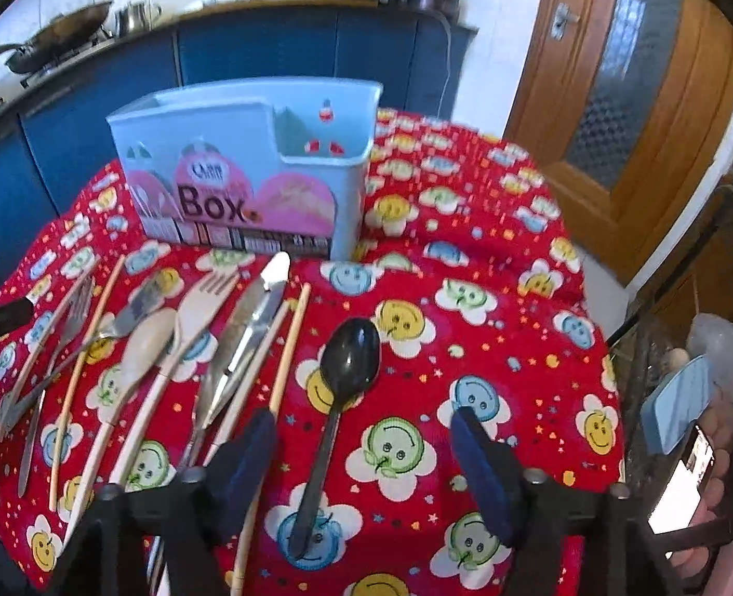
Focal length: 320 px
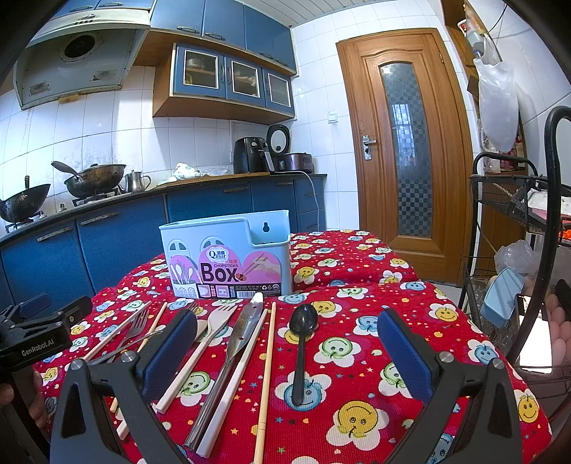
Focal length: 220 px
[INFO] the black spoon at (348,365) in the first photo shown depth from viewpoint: 14.8 centimetres
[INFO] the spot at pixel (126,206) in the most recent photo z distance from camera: 63.3 centimetres
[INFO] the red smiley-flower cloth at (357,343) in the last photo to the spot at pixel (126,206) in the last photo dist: 82.8 centimetres
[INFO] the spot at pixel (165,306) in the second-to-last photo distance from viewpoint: 17.2 centimetres
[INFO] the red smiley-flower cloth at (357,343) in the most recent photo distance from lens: 17.5 centimetres
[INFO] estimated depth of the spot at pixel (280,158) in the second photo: 156.2 centimetres
